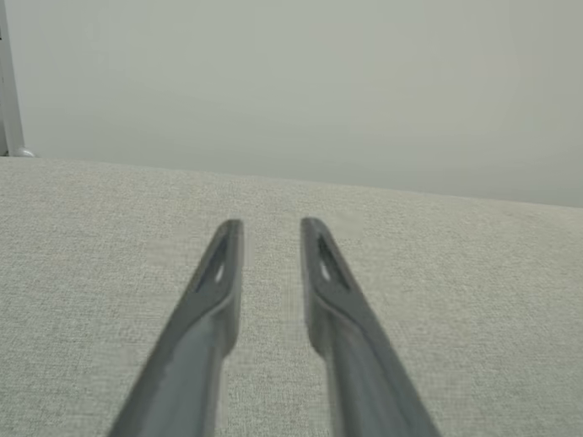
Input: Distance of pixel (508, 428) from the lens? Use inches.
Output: 9.6 in
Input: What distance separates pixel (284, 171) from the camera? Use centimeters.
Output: 73.3 cm
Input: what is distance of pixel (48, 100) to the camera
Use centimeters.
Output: 62.5 cm
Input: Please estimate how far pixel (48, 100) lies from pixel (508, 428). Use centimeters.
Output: 71.1 cm
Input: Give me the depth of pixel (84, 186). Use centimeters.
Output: 38.4 cm
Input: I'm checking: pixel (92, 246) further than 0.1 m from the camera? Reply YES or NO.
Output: YES
